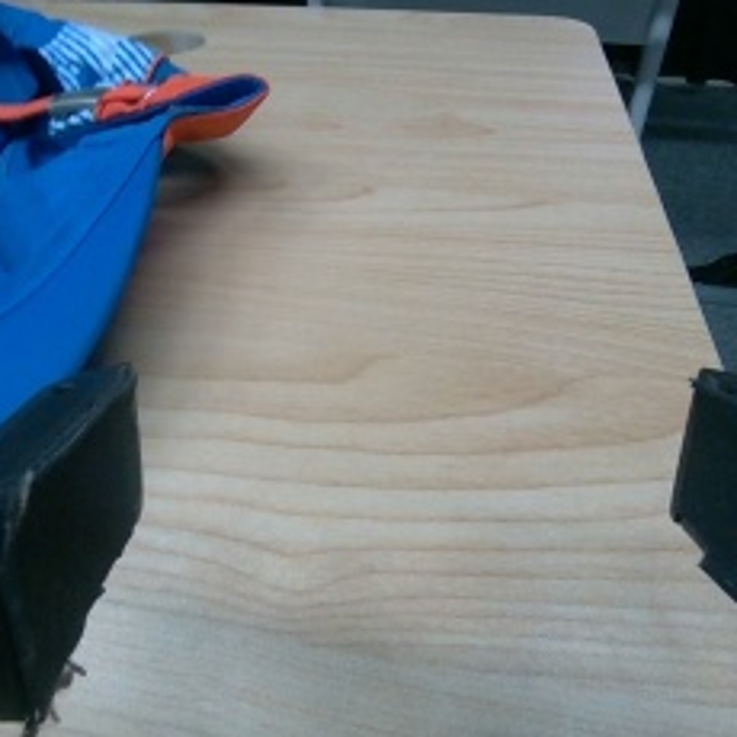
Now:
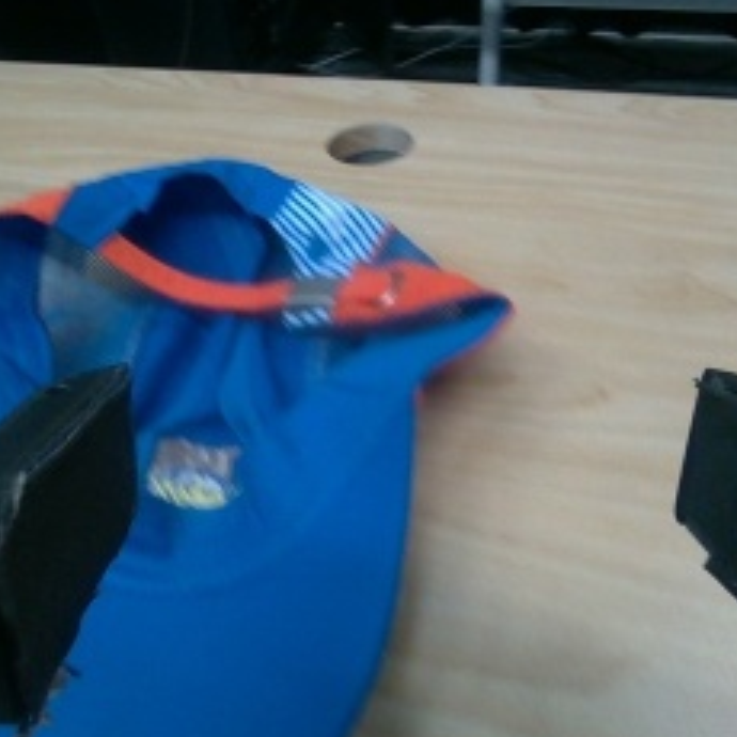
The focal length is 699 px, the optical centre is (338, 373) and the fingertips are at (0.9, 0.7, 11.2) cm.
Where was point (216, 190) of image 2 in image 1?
out of view
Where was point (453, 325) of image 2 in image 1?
[210, 106]
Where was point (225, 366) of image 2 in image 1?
out of view
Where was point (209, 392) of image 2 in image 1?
out of view
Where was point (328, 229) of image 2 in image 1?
[99, 58]
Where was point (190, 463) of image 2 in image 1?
out of view
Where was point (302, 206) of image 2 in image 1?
[74, 39]
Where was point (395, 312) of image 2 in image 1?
[155, 103]
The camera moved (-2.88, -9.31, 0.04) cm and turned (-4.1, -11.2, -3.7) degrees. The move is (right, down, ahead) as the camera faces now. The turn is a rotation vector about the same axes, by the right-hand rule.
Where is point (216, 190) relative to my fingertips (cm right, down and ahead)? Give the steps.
Same point in image 1: out of view, so can't triangulate
Depth ≈ 29.5 cm
Right of the camera = (x - centre x) × depth / focal length = (216 - 338) × 29.5 / 699 = -5.1 cm
Down from the camera = (y - centre y) × depth / focal length = (190 - 373) × 29.5 / 699 = -7.7 cm
From the fingertips = (right, down, depth) - fingertips = (-5.1, -7.7, 29.5) - (0.9, 0.7, 11.2) = (-6.0, -8.4, 18.3) cm
Would closing now pinch that exact spot? no
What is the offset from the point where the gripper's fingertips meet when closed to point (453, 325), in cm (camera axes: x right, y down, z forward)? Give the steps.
Same point in image 1: (210, 106)
Lens distortion: small
With the camera's turn undone = (210, 106) rotated by (4.1, 11.2, 3.7) degrees = (366, 48)
Parallax in y = 48 - 325 = -277 px
Pixels from centre = 48 - 373 = -325 px
Depth = (focal length × move down - pixels from centre × move ahead) / parallax = (699 × (-9.31) - (-325) × 0.04) / (-277) = (-6507.69 - (-13)) / (-277) = -6494.69 / (-277) = 23.4 cm
Right of the camera = (x - centre x) × depth / focal length = (453 - 338) × 23.4 / 699 = 3.8 cm
Down from the camera = (y - centre y) × depth / focal length = (325 - 373) × 23.4 / 699 = -1.6 cm
From the fingertips = (right, down, depth) - fingertips = (3.8, -1.6, 23.4) - (0.9, 0.7, 11.2) = (2.9, -2.3, 12.2) cm
Would closing now pinch that exact spot? no
